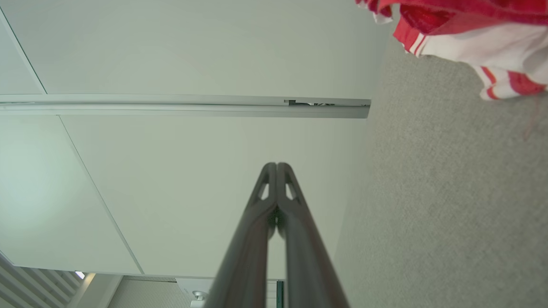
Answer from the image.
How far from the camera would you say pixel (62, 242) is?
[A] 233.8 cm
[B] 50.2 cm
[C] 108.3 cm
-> [C] 108.3 cm
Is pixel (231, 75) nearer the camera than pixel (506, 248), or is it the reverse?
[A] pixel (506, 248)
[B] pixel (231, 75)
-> [A] pixel (506, 248)
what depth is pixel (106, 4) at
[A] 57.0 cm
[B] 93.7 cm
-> [A] 57.0 cm
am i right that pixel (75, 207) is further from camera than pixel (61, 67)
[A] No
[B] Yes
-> [B] Yes
